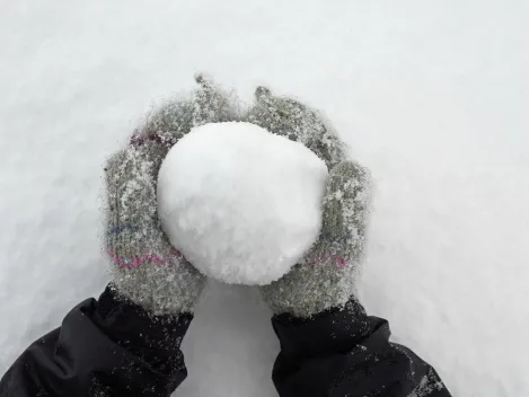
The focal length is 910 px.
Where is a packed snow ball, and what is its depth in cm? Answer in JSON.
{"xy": [240, 201], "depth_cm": 67.2}
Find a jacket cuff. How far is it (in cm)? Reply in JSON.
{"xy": [142, 331], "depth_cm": 72.2}
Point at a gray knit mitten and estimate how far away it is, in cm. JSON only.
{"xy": [139, 208], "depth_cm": 69.0}
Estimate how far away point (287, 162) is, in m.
0.69
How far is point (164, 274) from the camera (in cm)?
70.5
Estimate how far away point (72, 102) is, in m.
0.87
